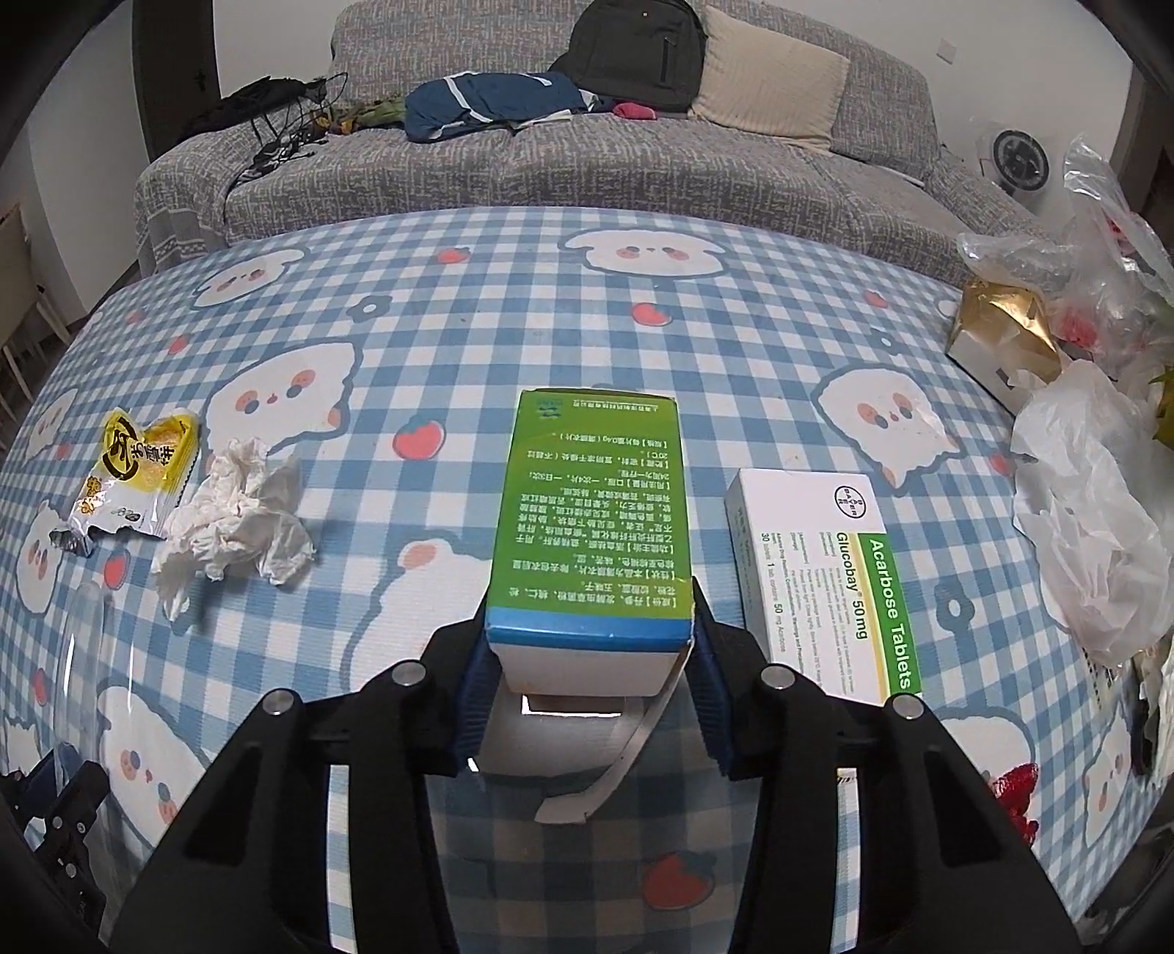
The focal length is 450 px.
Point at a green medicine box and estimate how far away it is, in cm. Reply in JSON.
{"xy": [588, 607], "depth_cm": 9.5}
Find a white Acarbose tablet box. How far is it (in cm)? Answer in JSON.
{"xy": [817, 571], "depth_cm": 13.9}
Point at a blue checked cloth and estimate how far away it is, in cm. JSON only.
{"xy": [381, 349], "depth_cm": 21.6}
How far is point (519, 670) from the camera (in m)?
0.100
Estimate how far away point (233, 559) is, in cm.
12.8
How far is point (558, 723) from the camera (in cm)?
12.7
